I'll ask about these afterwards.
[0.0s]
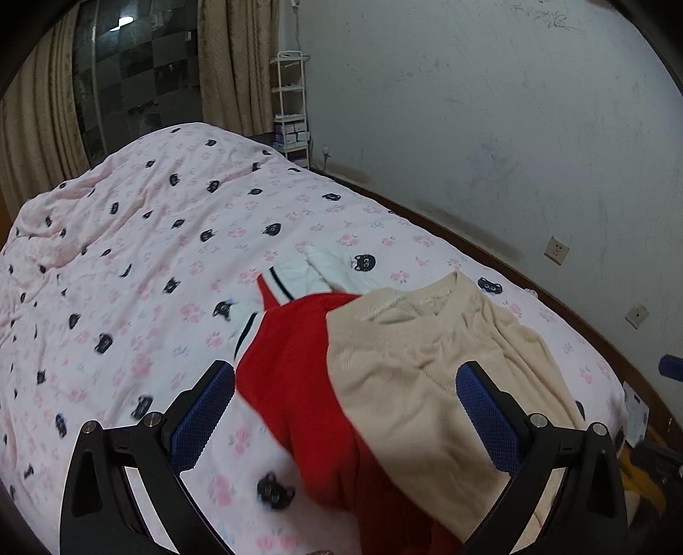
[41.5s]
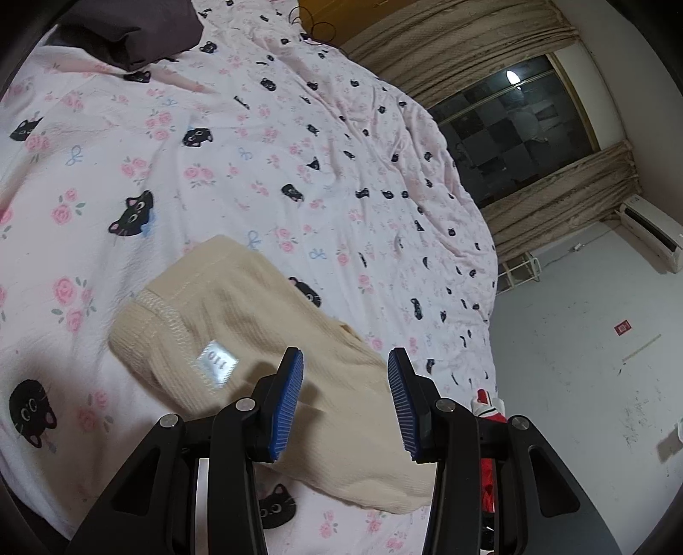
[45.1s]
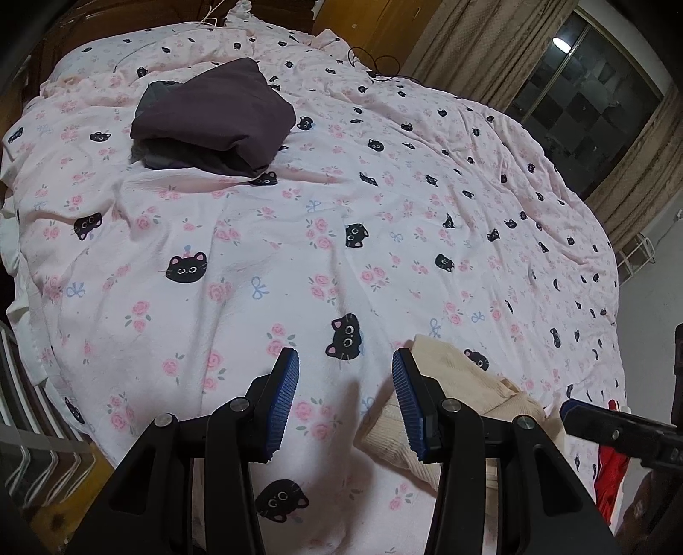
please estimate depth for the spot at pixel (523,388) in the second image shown The spot at pixel (523,388) in the second image shown sits about 1.239 m away.
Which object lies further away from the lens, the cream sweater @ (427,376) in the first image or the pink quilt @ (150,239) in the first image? the pink quilt
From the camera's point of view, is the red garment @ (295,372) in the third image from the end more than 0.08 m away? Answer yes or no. yes
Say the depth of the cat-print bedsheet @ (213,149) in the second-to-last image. 0.188 m, roughly.
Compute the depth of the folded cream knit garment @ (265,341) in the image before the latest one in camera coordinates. The camera is 0.132 m from the folded cream knit garment @ (265,341) in the image before the latest one.
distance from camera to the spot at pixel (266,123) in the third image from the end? 1.537 m.
